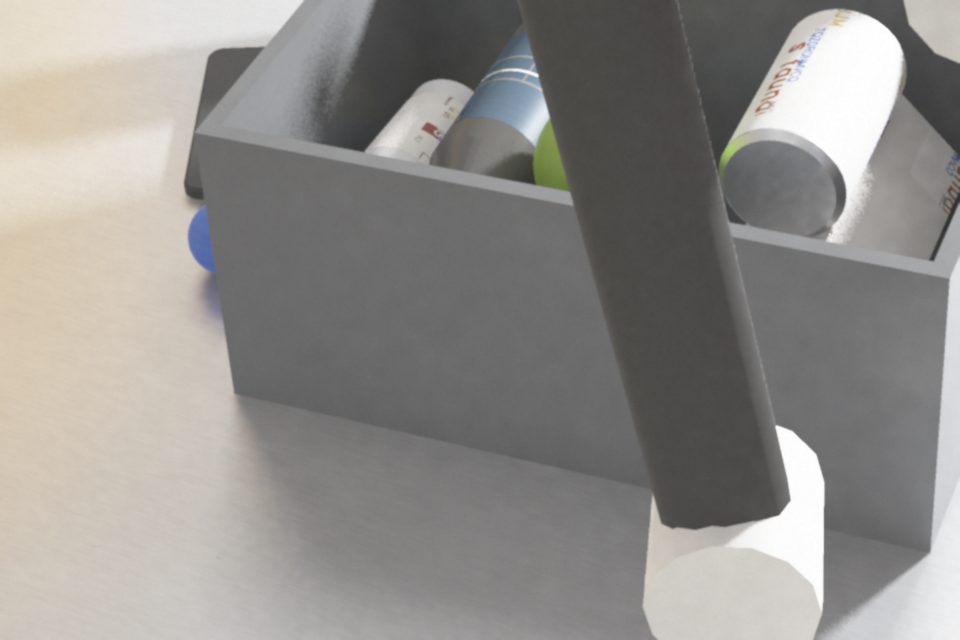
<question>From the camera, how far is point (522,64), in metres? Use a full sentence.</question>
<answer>The camera sees point (522,64) at a depth of 1.38 meters.</answer>
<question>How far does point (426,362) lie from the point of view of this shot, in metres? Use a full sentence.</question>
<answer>In this image, the depth of point (426,362) is roughly 1.32 meters.</answer>
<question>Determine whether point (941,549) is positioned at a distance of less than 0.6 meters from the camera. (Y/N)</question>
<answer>N</answer>
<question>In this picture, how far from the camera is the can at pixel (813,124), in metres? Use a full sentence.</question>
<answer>From the viewpoint of this photo, the can at pixel (813,124) is 1.28 meters away.</answer>
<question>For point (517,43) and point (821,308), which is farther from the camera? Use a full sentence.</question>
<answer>In terms of distance to the camera, between point (517,43) and point (821,308) the larger belongs to point (517,43).</answer>
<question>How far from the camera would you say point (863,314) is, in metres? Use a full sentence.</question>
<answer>The estimated depth of point (863,314) from the camera is 1.20 meters.</answer>
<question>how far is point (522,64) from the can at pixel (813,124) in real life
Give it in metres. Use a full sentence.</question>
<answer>The real-world distance between the can at pixel (813,124) and point (522,64) is approximately 0.18 meters.</answer>
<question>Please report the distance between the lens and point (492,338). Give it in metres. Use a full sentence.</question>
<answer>Point (492,338) has a depth from the camera of 1.30 meters.</answer>
